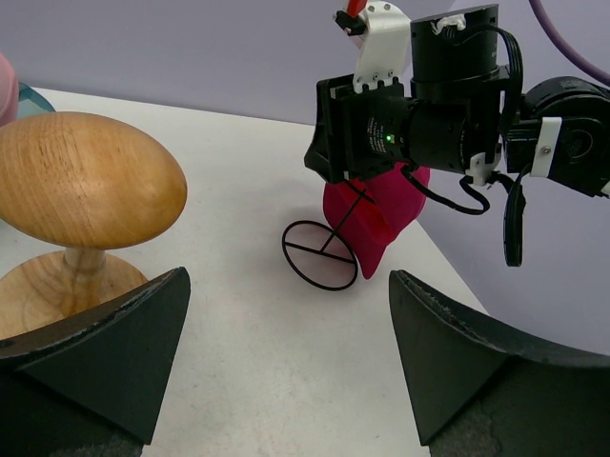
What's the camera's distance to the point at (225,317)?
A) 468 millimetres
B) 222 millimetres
A)
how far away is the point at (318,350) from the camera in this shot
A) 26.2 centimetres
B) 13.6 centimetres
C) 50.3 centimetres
C)
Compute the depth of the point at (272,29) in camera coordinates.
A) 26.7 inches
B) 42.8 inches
A)
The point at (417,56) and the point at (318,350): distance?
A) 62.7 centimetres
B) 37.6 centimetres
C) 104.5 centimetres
B)
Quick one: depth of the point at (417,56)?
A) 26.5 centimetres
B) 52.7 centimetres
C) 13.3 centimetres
A)
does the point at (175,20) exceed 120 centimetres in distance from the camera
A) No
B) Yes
A)
